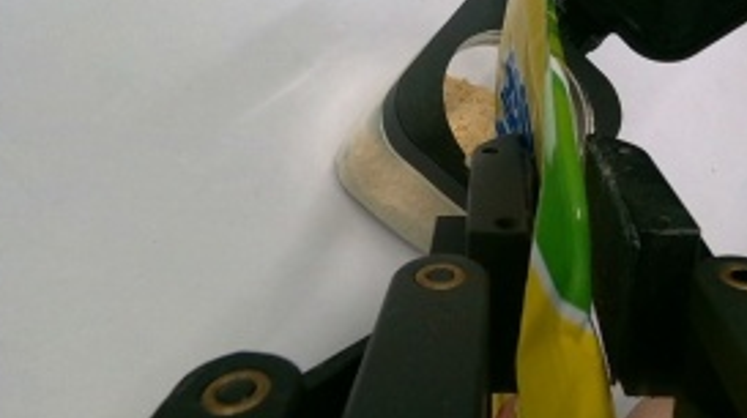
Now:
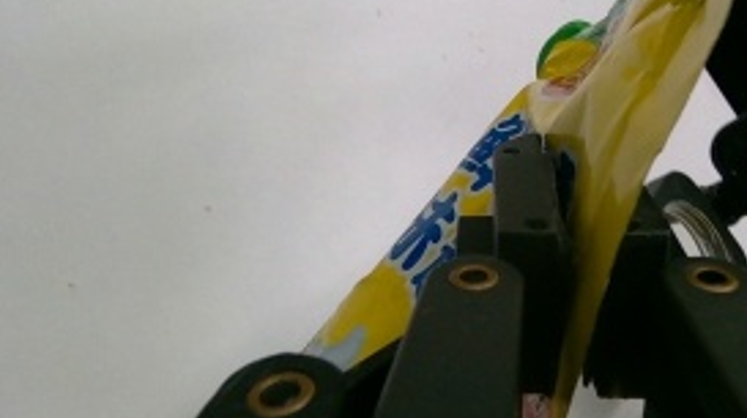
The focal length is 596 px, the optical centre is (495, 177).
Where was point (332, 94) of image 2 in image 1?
out of view
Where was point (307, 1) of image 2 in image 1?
out of view
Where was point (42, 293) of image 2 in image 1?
out of view
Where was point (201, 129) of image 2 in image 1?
out of view
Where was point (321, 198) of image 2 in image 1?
[2, 110]
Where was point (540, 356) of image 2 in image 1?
on the gripper
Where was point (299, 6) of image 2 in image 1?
out of view
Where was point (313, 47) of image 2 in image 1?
out of view
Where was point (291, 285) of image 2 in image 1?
out of view
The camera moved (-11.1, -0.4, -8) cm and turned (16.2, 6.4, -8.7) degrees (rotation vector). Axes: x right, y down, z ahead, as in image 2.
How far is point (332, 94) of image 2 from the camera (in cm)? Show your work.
In image 1: out of view, so can't triangulate
Depth by eye ≈ 28.7 cm
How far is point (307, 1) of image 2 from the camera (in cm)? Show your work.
In image 1: out of view, so can't triangulate
Depth by eye ≈ 29.9 cm
